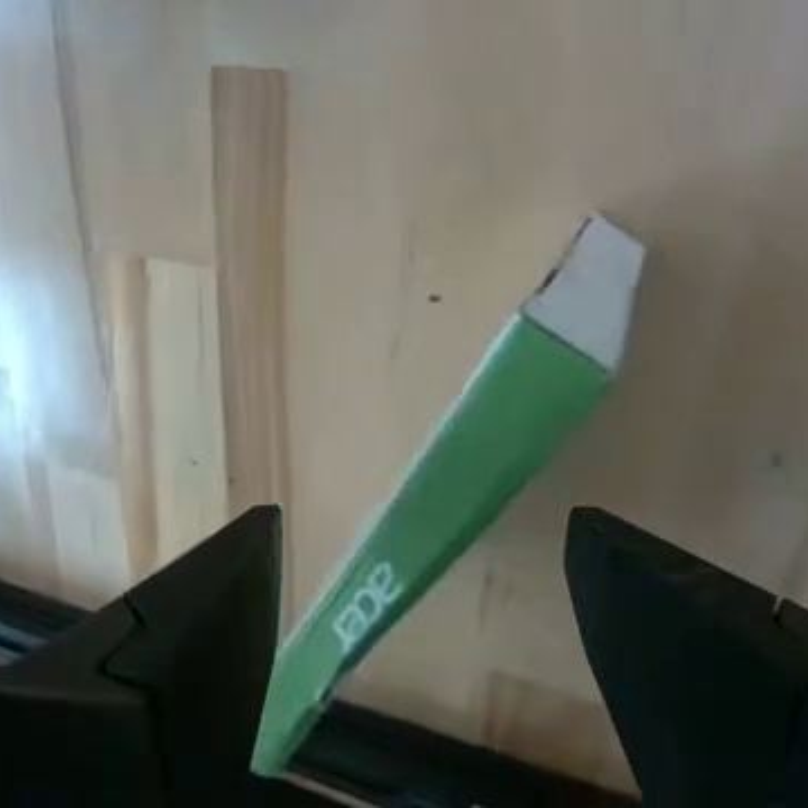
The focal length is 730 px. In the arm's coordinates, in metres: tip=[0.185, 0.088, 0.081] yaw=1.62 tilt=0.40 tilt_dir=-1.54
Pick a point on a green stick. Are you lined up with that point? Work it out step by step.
Green stick: pixel (445, 494)
Spot straight below the gripper: (433, 528)
Gap right in the image ≈ 0.002 m
Gap up in the image ≈ 0.006 m
Image right, in the arm's axes = (cos(yaw), sin(yaw)) = (cos(1.62), sin(1.62)) = (-0.049, 0.999)
Image up, in the arm's axes = (-sin(yaw), cos(yaw)) = (-0.999, -0.049)
Move = gap right × image right + gap up × image up = 0.002 × (-0.049, 0.999) + 0.006 × (-0.999, -0.049) = (-0.006, 0.002) m
Goal = tip + move = (0.185, 0.088) + (-0.006, 0.002) = (0.179, 0.090) m
Length of the move = √((-0.006)² + 0.002²) = 0.006 m
Lined up (within 0.02 m)? 0.006 < 0.02, so yes
